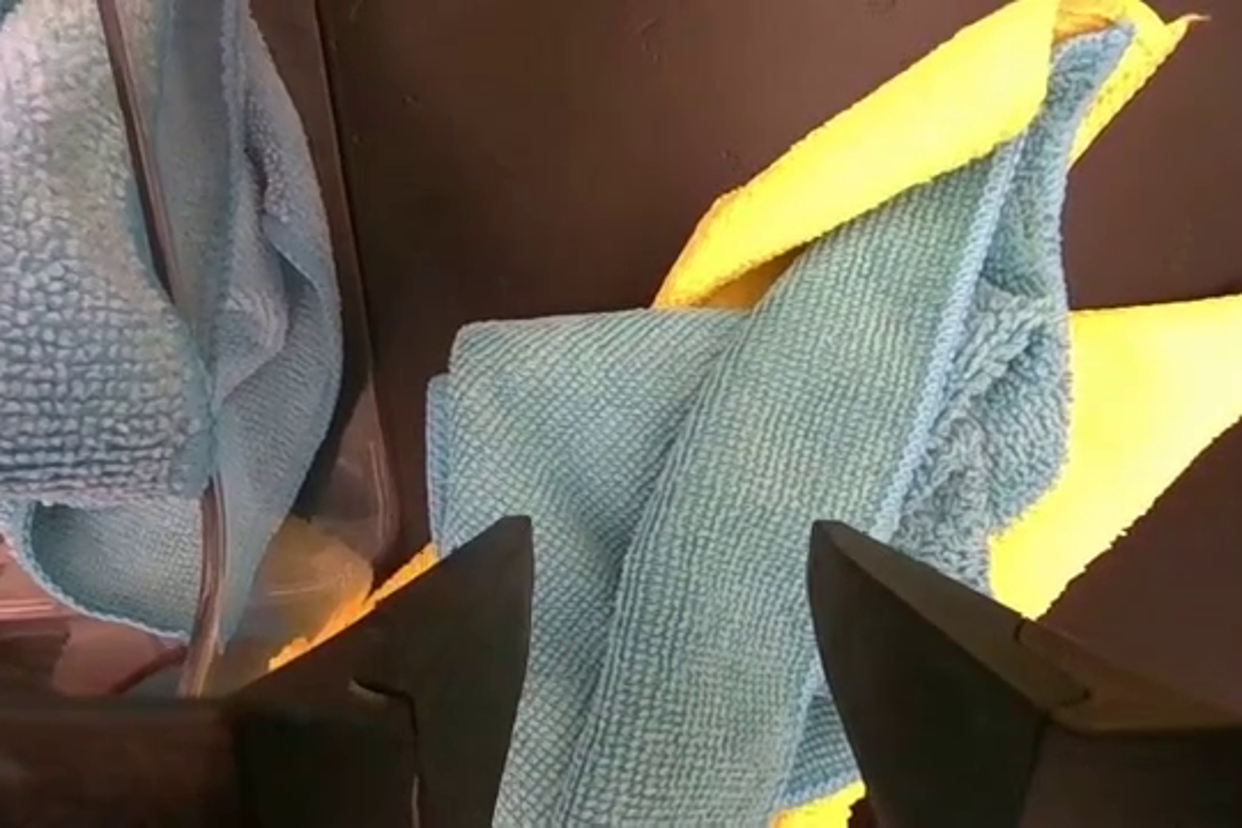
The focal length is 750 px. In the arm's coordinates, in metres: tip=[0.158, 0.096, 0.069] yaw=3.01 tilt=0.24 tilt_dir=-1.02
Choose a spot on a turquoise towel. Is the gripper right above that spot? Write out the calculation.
Turquoise towel: pixel (792, 461)
Where the gripper would land: (688, 507)
Error right in the picture ≈ 0.018 m
Error up in the picture ≈ 0.008 m
Picture right, in the arm's axes = (cos(yaw), sin(yaw)) = (cos(3.01), sin(3.01)) = (-0.991, 0.131)
Picture up, in the arm's axes = (-sin(yaw), cos(yaw)) = (-0.131, -0.991)
Move = error right × picture right + error up × picture up = 0.018 × (-0.991, 0.131) + 0.008 × (-0.131, -0.991) = (-0.019, -0.006) m
New position = tip + move = (0.158, 0.096) + (-0.019, -0.006) = (0.139, 0.090) m
Length of the move = √((-0.019)² + (-0.006)²) = 0.01992 m
Lined up (within 0.02 m)? 0.01992 < 0.02, so yes
